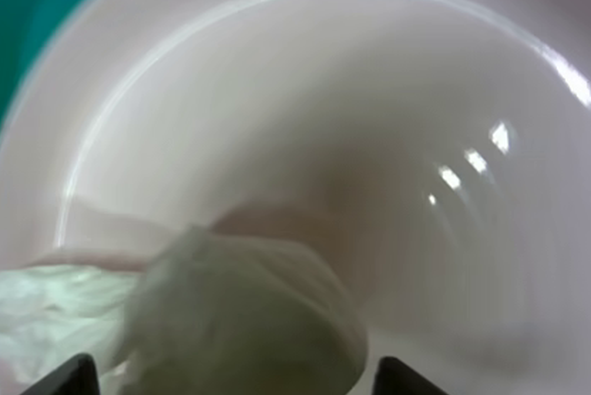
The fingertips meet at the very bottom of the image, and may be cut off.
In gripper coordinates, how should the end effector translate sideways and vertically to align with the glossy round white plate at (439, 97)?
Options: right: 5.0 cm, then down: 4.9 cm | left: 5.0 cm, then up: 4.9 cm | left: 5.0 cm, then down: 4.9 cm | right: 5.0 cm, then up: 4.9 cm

right: 5.0 cm, then up: 4.9 cm

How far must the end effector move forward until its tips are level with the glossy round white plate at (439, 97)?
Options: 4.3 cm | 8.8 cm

4.3 cm

